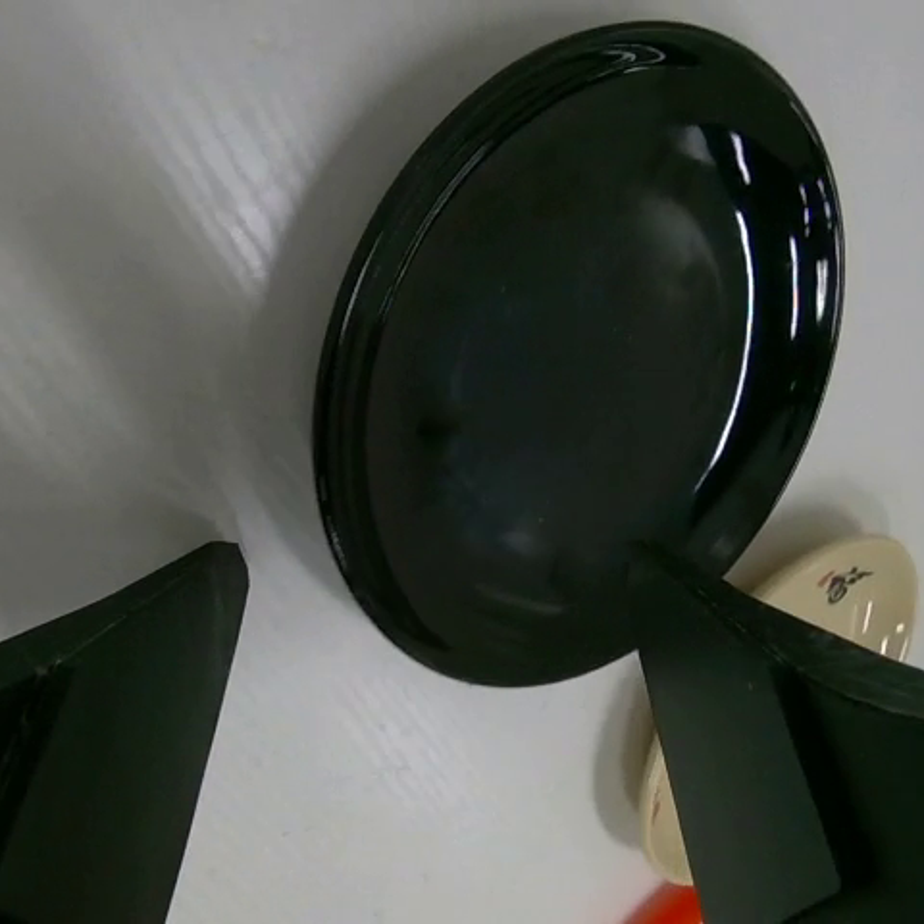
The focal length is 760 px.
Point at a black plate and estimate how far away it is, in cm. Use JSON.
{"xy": [580, 341], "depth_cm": 16.9}
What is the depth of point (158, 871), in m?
0.108
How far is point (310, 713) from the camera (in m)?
0.176
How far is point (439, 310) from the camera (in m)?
0.145
